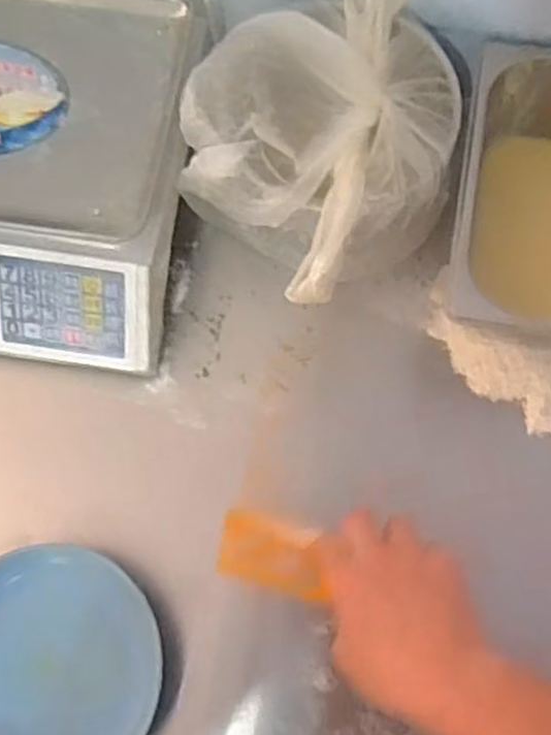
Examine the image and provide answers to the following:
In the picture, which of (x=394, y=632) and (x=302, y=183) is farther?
(x=302, y=183)

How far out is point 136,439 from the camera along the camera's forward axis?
0.679 m

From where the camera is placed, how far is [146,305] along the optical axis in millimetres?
640

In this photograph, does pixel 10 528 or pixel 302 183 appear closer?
pixel 302 183

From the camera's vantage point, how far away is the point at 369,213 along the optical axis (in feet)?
1.932

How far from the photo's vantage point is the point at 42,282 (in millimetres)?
644

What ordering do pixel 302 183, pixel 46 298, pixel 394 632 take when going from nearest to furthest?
1. pixel 394 632
2. pixel 302 183
3. pixel 46 298

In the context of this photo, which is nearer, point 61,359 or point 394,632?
point 394,632

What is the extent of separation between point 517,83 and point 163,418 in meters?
0.438

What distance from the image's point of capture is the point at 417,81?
60.9cm

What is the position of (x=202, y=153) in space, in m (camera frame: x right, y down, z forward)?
(-0.056, -0.167, 0.599)

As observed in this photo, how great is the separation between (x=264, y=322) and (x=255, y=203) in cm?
13.8

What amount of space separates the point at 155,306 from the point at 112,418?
0.367ft

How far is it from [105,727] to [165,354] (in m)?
0.313

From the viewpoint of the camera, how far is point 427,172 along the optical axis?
0.585m

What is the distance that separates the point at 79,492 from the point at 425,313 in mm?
350

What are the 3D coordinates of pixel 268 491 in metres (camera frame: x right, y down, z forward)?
(-0.006, 0.112, 0.673)

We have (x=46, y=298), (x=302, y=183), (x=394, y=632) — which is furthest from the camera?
(x=46, y=298)

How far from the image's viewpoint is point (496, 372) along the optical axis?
0.661 meters

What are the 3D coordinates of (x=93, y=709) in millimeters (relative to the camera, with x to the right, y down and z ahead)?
(-141, 266, 585)

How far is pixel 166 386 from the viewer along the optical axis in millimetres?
687

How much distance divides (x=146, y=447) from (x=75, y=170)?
240 mm

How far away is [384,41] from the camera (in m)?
0.618
